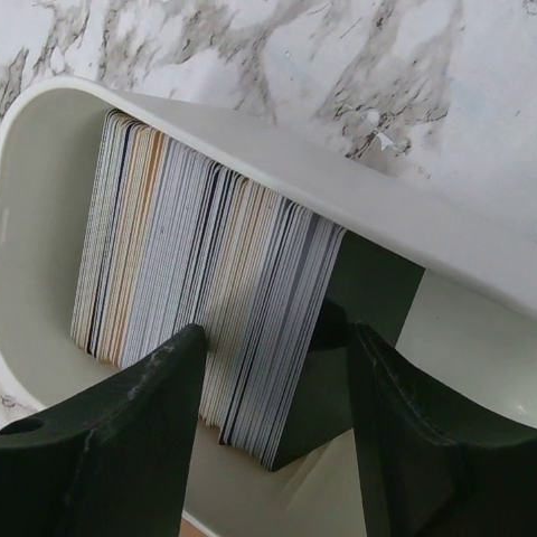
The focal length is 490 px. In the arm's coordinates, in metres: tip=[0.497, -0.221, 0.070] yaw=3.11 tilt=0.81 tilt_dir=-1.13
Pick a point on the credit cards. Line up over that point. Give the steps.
Credit cards: pixel (192, 247)
Going straight down, the gripper lands at: (278, 335)
Offset right in the image ≈ -0.024 m
Offset up in the image ≈ 0.027 m
Image right, in the arm's axes = (cos(yaw), sin(yaw)) = (cos(3.11), sin(3.11)) = (-1.000, 0.032)
Image up, in the arm's axes = (-sin(yaw), cos(yaw)) = (-0.032, -1.000)
Move = offset right × image right + offset up × image up = -0.024 × (-1.000, 0.032) + 0.027 × (-0.032, -1.000) = (0.023, -0.028) m
Goal = tip + move = (0.497, -0.221) + (0.023, -0.028) = (0.520, -0.249) m
Distance to move = √(0.023² + (-0.028)²) = 0.036 m
Lined up before the move (within 0.02 m)? 0.036 ≥ 0.02, so no
